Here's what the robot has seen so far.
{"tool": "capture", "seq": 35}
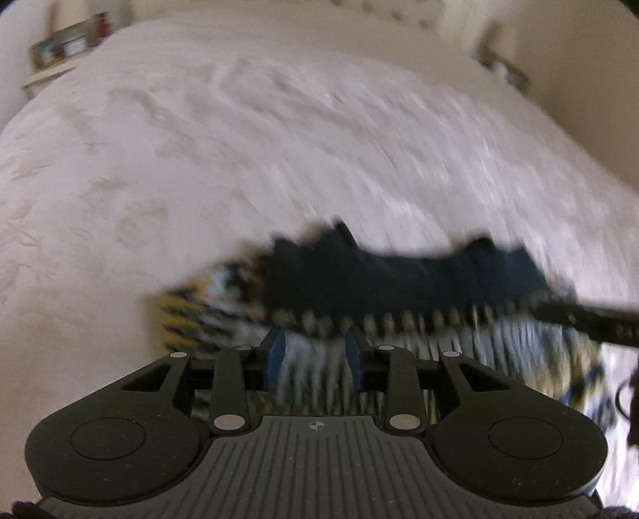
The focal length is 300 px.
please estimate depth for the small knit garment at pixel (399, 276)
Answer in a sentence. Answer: I'd estimate 242 millimetres.
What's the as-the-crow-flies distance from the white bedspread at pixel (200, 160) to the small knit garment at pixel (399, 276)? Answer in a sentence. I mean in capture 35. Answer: The distance is about 234 millimetres.
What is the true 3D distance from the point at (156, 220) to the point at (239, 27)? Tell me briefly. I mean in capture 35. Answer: 875 millimetres
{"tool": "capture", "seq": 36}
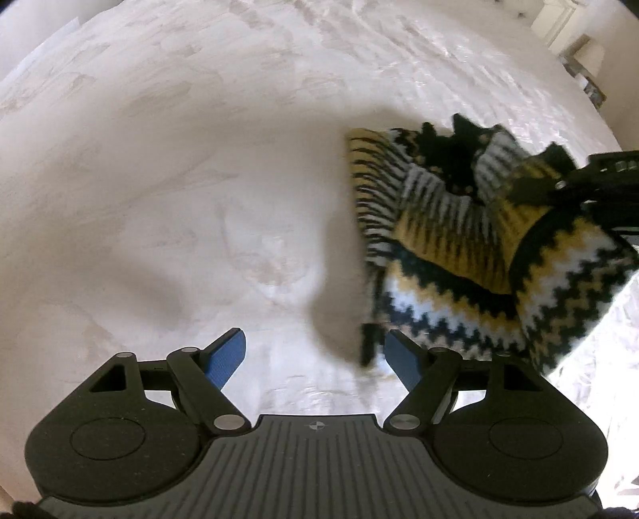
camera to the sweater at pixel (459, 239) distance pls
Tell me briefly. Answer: Looks like 230 millimetres.
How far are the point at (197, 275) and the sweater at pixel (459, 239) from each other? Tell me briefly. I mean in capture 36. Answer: Around 204 millimetres.
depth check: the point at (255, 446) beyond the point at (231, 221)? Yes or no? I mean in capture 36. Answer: No.
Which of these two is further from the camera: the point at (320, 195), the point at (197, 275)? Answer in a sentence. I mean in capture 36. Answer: I'd go with the point at (320, 195).
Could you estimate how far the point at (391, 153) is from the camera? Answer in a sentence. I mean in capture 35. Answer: The camera is 359 millimetres from the point at (391, 153).
